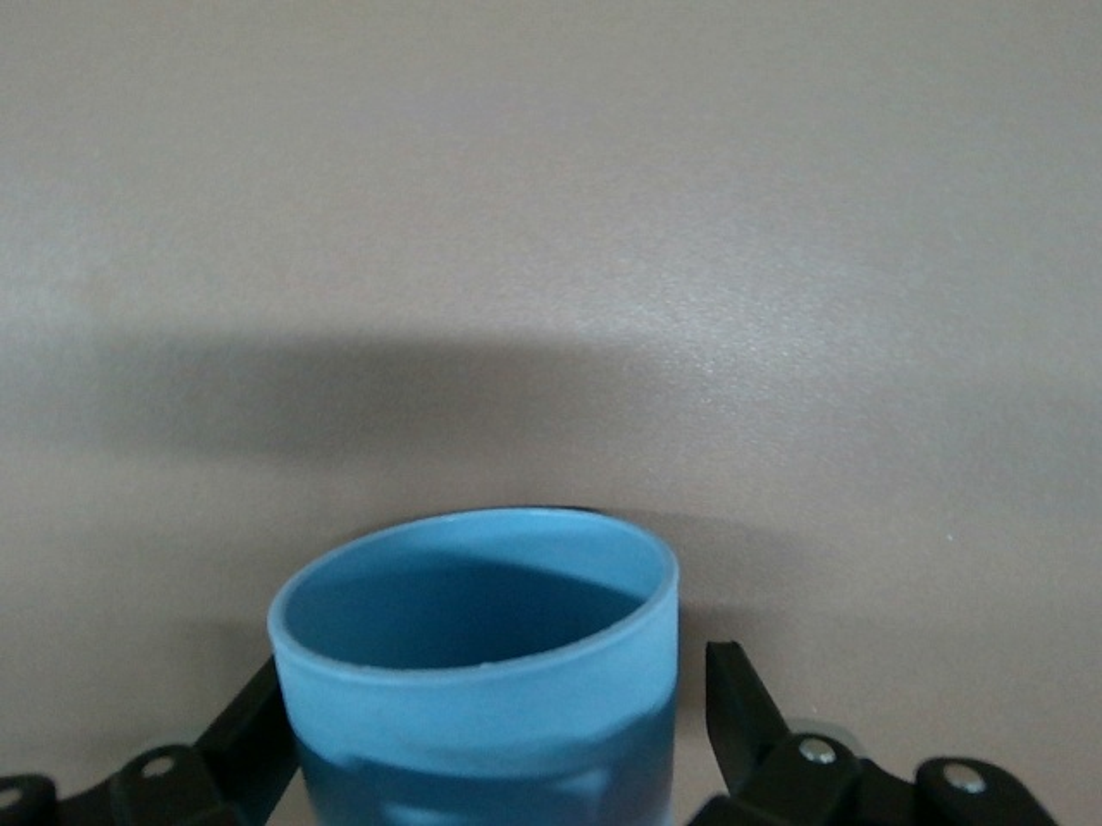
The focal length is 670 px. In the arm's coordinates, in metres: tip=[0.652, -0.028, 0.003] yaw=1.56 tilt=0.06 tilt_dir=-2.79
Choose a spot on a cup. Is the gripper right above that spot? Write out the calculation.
Cup: at (434, 697)
Where the gripper would land: (511, 658)
Offset right in the image ≈ -0.007 m
Offset up in the image ≈ 0.019 m, ignoring height (the point only appears below the landing spot because of the viewpoint)
Image right, in the arm's axes = (cos(yaw), sin(yaw)) = (cos(1.56), sin(1.56)) = (0.011, 1.000)
Image up, in the arm's axes = (-sin(yaw), cos(yaw)) = (-1.000, 0.011)
Move = offset right × image right + offset up × image up = -0.007 × (0.011, 1.000) + 0.019 × (-1.000, 0.011) = (-0.019, -0.007) m
Target = tip + move = (0.652, -0.028) + (-0.019, -0.007) = (0.633, -0.035) m
Distance to move = √((-0.019)² + (-0.007)²) = 0.02025 m
Lined up (within 0.02 m)? 0.02025 ≥ 0.02, so no
